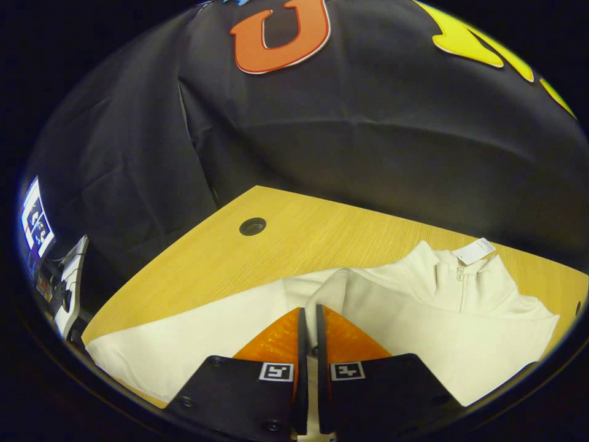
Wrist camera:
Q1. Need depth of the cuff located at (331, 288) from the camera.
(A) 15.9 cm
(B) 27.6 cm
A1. (A) 15.9 cm

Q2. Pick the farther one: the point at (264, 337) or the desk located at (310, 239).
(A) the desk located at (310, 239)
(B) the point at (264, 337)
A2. (A) the desk located at (310, 239)

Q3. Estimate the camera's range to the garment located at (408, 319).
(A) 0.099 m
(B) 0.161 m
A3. (B) 0.161 m

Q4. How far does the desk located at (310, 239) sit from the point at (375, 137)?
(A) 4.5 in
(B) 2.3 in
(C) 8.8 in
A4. (C) 8.8 in

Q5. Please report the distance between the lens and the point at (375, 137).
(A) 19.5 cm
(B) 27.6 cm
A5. (B) 27.6 cm

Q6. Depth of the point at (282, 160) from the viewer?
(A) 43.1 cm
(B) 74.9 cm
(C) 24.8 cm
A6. (A) 43.1 cm

